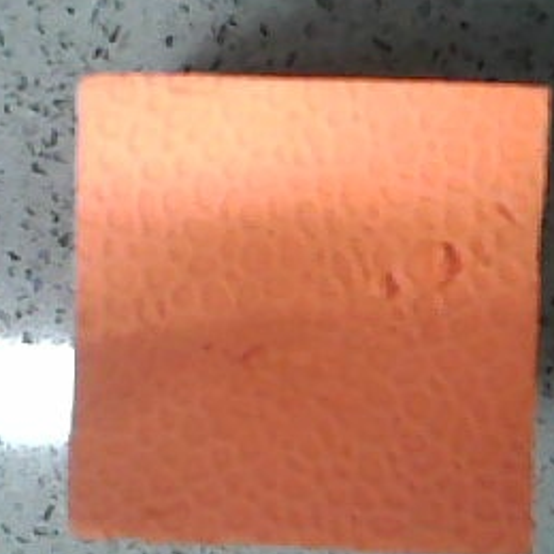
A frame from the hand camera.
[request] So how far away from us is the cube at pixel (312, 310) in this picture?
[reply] 13.3 cm
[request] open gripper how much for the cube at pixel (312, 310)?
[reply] 5.9 cm
